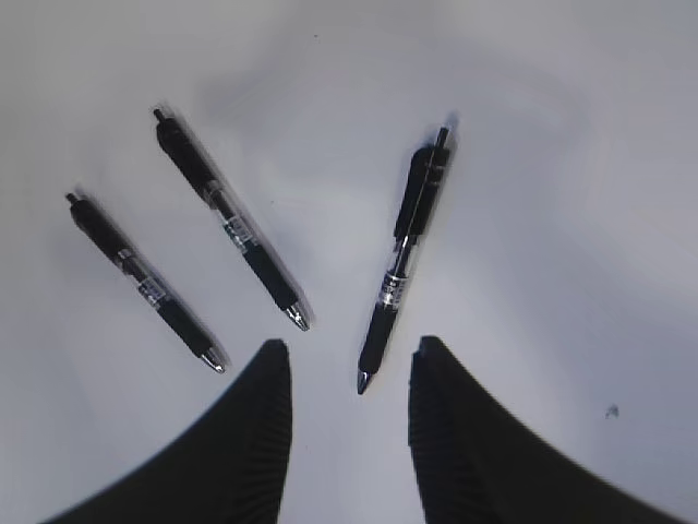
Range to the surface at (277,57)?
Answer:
Roughly 26.8 centimeters from the viewpoint.
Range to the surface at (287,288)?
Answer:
Roughly 28.9 centimeters from the viewpoint.
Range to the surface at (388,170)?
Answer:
Roughly 25.9 centimeters from the viewpoint.
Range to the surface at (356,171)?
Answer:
Roughly 26.5 centimeters from the viewpoint.
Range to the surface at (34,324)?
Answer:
Roughly 38.6 centimeters from the viewpoint.
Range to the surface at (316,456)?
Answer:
Roughly 31.8 centimeters from the viewpoint.
